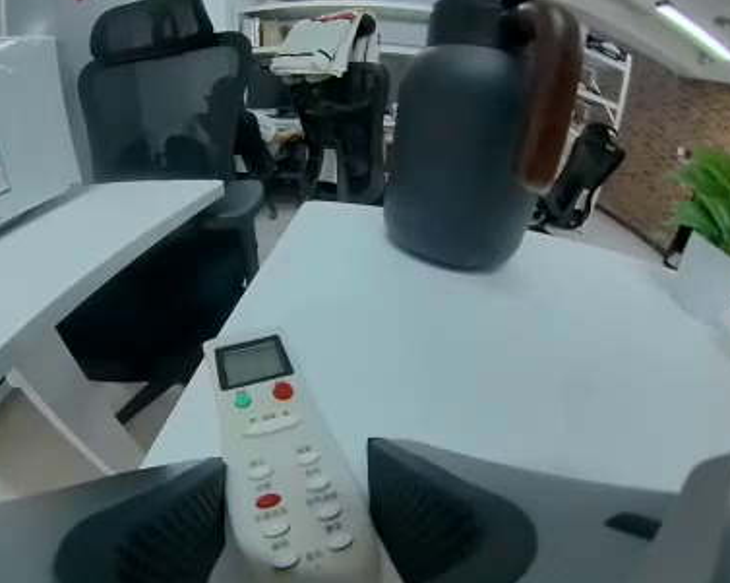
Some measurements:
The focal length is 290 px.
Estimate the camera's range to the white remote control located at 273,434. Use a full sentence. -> In camera coordinates, the white remote control located at 273,434 has a depth of 9.6 cm.
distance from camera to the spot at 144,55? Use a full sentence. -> From the viewpoint of this photo, the spot at 144,55 is 50.1 cm away.
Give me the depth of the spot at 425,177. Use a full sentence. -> Judging by eye, the spot at 425,177 is 22.2 cm from the camera.
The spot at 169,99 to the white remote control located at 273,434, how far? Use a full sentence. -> A straight line from the spot at 169,99 to the white remote control located at 273,434 would be 83.8 cm long.
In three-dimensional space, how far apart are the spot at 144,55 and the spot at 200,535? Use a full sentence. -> The actual distance between the spot at 144,55 and the spot at 200,535 is close to 97.0 cm.
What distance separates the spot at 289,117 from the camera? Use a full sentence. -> The spot at 289,117 lies at roughly 217.0 cm from the camera.
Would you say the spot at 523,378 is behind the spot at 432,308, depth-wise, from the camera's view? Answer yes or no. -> No
